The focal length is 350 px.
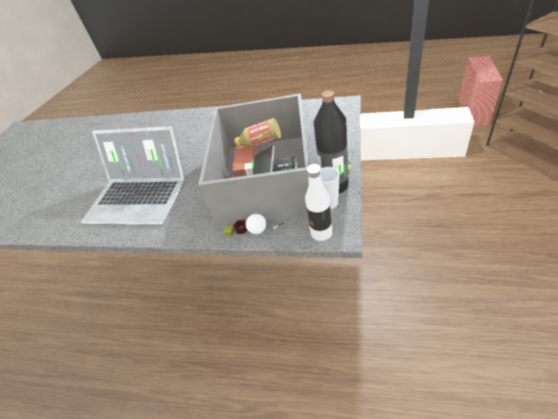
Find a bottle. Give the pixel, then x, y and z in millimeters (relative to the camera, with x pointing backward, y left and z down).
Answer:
[259, 133], at (-1117, 63, -241)

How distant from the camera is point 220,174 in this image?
113.8 cm

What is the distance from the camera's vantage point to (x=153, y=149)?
3.925 feet

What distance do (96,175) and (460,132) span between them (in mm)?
1962

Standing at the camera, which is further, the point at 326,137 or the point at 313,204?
the point at 326,137

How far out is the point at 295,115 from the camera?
1.235 meters

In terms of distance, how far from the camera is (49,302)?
77.43 inches

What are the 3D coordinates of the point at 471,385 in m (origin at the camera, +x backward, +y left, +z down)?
(-1.344, -0.738, 0.674)

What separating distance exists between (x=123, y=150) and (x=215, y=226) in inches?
18.31

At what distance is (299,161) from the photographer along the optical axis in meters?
1.205

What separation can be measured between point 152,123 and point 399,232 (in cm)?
136.2

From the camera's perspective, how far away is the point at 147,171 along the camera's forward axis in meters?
1.241

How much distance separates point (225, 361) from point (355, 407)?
0.581 m

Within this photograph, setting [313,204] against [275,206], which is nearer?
[313,204]

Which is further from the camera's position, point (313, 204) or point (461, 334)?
point (461, 334)

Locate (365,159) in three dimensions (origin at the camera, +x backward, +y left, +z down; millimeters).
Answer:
(-2336, -579, -335)

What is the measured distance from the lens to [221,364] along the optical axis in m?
1.562

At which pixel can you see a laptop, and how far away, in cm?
(137, 176), 126.0 cm

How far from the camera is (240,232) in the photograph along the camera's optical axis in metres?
1.016
